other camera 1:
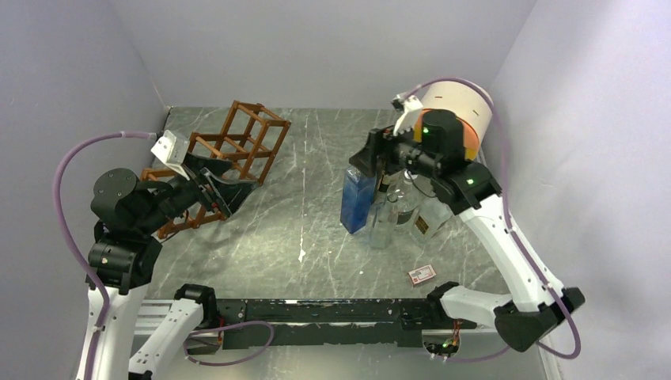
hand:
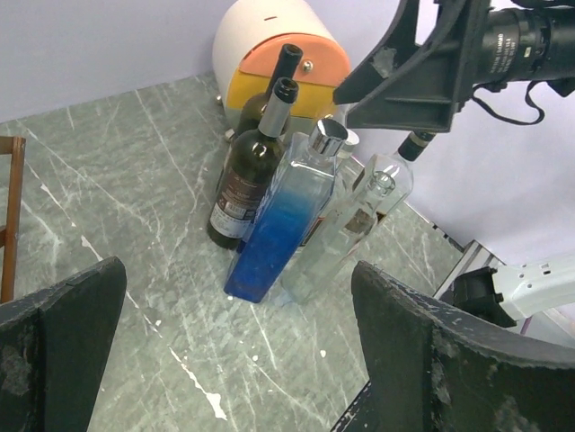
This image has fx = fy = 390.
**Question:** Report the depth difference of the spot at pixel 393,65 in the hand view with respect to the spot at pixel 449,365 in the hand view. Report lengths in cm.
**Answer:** 30.5cm

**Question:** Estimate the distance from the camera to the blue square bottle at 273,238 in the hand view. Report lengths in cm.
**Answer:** 46.8cm

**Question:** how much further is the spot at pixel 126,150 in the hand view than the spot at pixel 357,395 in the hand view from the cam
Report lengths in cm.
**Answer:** 12.3cm

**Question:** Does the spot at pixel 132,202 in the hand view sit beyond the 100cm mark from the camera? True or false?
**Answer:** false

